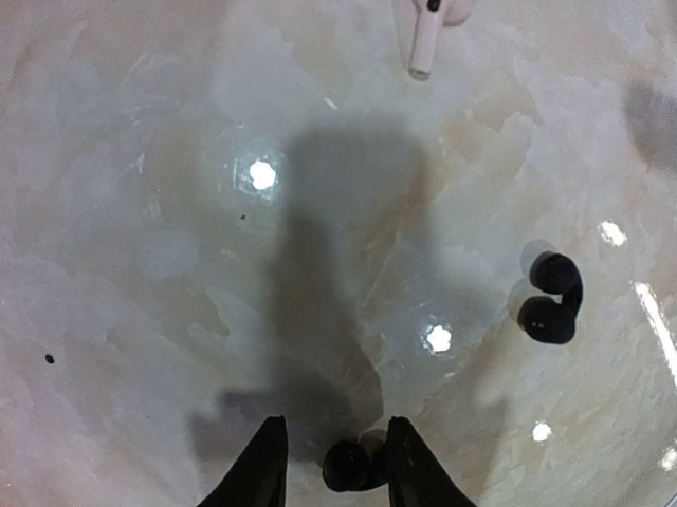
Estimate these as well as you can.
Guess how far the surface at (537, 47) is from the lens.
roughly 8.7 cm
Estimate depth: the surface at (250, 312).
roughly 9.4 cm
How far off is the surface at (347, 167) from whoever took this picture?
roughly 9.0 cm
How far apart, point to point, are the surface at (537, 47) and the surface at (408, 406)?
roughly 11.9 cm
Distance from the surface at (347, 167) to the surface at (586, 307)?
roughly 9.5 cm
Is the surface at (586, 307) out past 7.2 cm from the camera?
yes
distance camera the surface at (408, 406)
roughly 10.3 cm
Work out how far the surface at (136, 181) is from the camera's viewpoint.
roughly 8.5 cm
